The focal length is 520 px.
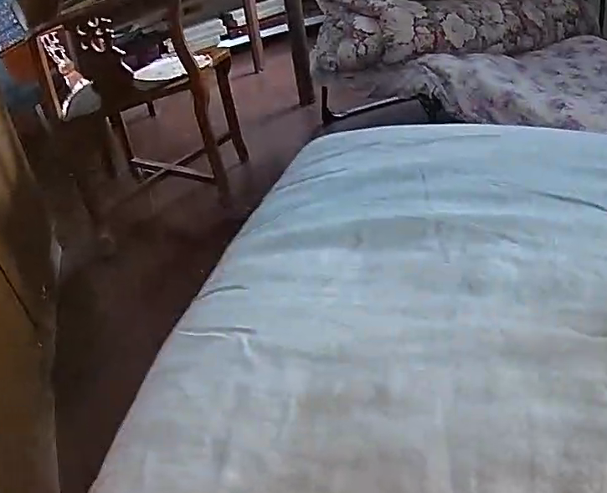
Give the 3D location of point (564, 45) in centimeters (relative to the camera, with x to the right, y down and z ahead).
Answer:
(71.5, -64.6, 132.7)

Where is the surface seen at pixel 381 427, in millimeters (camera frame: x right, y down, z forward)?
(27, 63, 172)

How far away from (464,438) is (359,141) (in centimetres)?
26.8

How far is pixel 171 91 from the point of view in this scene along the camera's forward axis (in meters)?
1.240

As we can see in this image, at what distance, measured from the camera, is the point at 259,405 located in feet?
0.641

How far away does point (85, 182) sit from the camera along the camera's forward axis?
1.406 meters

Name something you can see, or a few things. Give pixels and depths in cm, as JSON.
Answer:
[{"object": "white quilt", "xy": [487, 433], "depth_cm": 15.9}]

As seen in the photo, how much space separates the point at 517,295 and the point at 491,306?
0.047ft

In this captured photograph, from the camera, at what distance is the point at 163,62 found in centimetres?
134.8

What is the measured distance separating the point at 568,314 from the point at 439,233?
3.37 inches

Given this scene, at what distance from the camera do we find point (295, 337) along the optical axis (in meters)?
0.222

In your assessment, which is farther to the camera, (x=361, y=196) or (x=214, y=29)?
(x=214, y=29)

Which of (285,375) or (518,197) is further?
(518,197)

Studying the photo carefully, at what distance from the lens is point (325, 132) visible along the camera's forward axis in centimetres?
181.1

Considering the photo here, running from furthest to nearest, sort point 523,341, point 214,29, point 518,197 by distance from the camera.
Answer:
point 214,29, point 518,197, point 523,341

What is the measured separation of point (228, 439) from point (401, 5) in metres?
1.290

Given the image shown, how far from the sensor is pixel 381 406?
7.08 inches

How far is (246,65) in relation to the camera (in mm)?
2947
